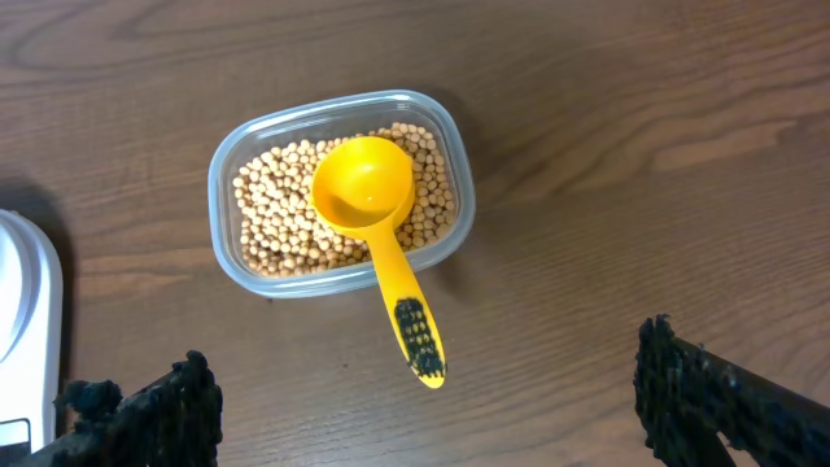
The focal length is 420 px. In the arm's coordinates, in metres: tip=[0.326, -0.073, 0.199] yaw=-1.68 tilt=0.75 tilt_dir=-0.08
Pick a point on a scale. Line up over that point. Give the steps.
Scale: pixel (30, 265)
Where the gripper would land: (419, 377)
Error right in the picture ~ -0.280 m
Error up in the picture ~ 0.073 m
Picture right, in the arm's axes = (cos(yaw), sin(yaw)) = (cos(-1.68), sin(-1.68)) = (-0.109, -0.994)
Picture up, in the arm's axes = (-sin(yaw), cos(yaw)) = (0.994, -0.109)
Move = error right * picture right + error up * picture up = -0.280 * (-0.109, -0.994) + 0.073 * (0.994, -0.109) = (0.103, 0.270) m
New position = tip + move = (0.326, -0.073) + (0.103, 0.270) = (0.429, 0.197) m
Distance to move = sqrt(0.103**2 + 0.270**2) = 0.289 m
Lined up before the move (within 0.02 m)? 0.289 >= 0.02, so no
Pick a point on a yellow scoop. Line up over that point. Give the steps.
Yellow scoop: pixel (361, 186)
Where the gripper would land: (419, 377)
Error right in the picture ~ -0.039 m
Error up in the picture ~ 0.121 m
Picture right, in the arm's axes = (cos(yaw), sin(yaw)) = (cos(-1.68), sin(-1.68)) = (-0.109, -0.994)
Picture up, in the arm's axes = (-sin(yaw), cos(yaw)) = (0.994, -0.109)
Move = error right * picture right + error up * picture up = -0.039 * (-0.109, -0.994) + 0.121 * (0.994, -0.109) = (0.125, 0.026) m
New position = tip + move = (0.326, -0.073) + (0.125, 0.026) = (0.451, -0.047) m
Distance to move = sqrt(0.125**2 + 0.026**2) = 0.128 m
Lined up before the move (within 0.02 m)? 0.128 >= 0.02, so no
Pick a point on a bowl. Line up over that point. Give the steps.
Bowl: pixel (346, 116)
Where the gripper would land: (419, 377)
Error right in the picture ~ -0.048 m
Error up in the picture ~ 0.164 m
Picture right, in the arm's axes = (cos(yaw), sin(yaw)) = (cos(-1.68), sin(-1.68)) = (-0.109, -0.994)
Picture up, in the arm's axes = (-sin(yaw), cos(yaw)) = (0.994, -0.109)
Move = error right * picture right + error up * picture up = -0.048 * (-0.109, -0.994) + 0.164 * (0.994, -0.109) = (0.168, 0.030) m
New position = tip + move = (0.326, -0.073) + (0.168, 0.030) = (0.494, -0.043) m
Distance to move = sqrt(0.168**2 + 0.030**2) = 0.171 m
Lined up before the move (within 0.02 m)? 0.171 >= 0.02, so no
